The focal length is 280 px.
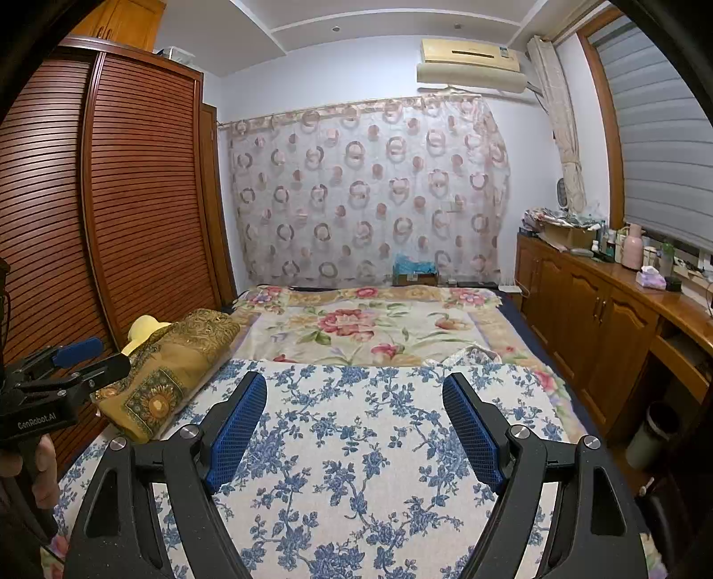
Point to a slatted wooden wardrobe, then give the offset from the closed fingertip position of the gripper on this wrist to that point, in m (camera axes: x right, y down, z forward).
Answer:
(133,200), offset (-0.874, -0.453, 0.650)

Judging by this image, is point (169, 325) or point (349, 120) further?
point (349, 120)

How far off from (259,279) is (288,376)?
6.940 ft

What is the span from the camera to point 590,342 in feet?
3.349

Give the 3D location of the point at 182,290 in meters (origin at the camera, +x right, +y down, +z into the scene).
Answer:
(-0.809, -0.071, 1.126)

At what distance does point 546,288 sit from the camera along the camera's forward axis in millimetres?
1531

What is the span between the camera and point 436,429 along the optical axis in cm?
29.1

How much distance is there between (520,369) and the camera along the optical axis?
1.148 feet

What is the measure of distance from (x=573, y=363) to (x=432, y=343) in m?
0.995

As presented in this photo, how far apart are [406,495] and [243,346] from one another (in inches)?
37.12

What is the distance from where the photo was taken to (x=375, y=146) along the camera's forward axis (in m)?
1.834

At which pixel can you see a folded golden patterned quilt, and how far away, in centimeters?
[178, 361], 36.5 centimeters

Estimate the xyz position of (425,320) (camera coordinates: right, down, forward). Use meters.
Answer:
(0.307, 0.063, 1.173)

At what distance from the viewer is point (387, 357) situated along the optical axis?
914 millimetres

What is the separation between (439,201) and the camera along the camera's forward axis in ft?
6.268

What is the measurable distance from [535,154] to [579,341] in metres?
1.508

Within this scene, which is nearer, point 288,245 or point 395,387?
point 395,387

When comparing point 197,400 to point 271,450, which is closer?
point 271,450

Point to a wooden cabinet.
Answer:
[592,307]

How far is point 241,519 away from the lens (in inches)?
7.66
